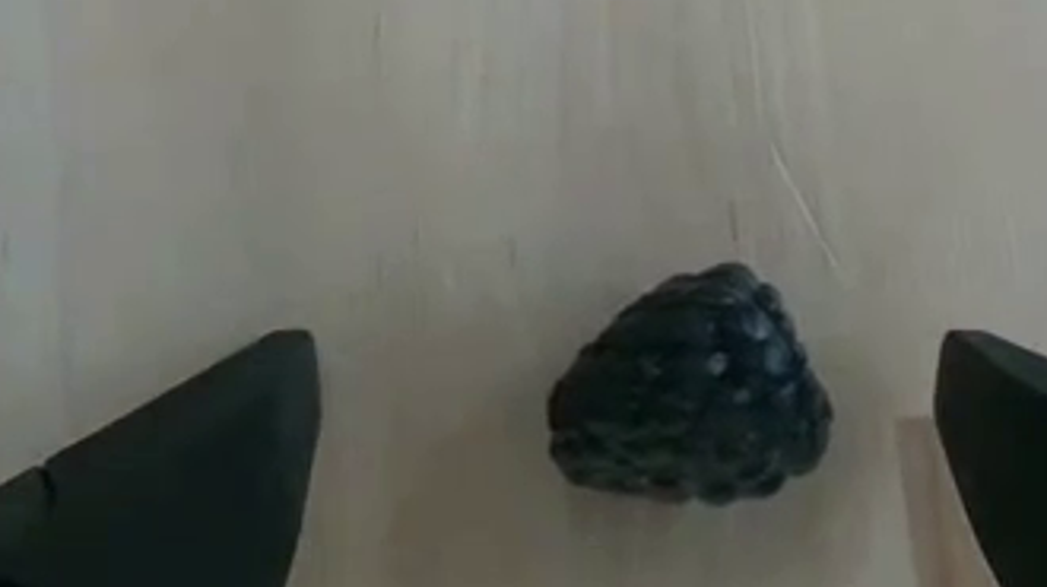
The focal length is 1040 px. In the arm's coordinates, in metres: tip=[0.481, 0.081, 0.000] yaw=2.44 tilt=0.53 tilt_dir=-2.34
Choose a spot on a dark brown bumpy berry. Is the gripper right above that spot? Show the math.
Dark brown bumpy berry: at (696, 385)
Going straight down, the gripper lands at: (656, 374)
Gap right in the picture ≈ 0.002 m
Gap up in the picture ≈ -0.001 m
Picture right, in the arm's axes = (cos(yaw), sin(yaw)) = (cos(2.44), sin(2.44)) = (-0.764, 0.645)
Picture up, in the arm's axes = (-sin(yaw), cos(yaw)) = (-0.645, -0.764)
Move = gap right * picture right + gap up * picture up = 0.002 * (-0.764, 0.645) + (-0.001) * (-0.645, -0.764) = (-0.001, 0.002) m
Target = tip + move = (0.481, 0.081) + (-0.001, 0.002) = (0.480, 0.083) m
Length of the move = sqrt((-0.001)^2 + 0.002^2) = 0.002 m
Lined up (within 0.02 m)? 0.002 < 0.02, so yes
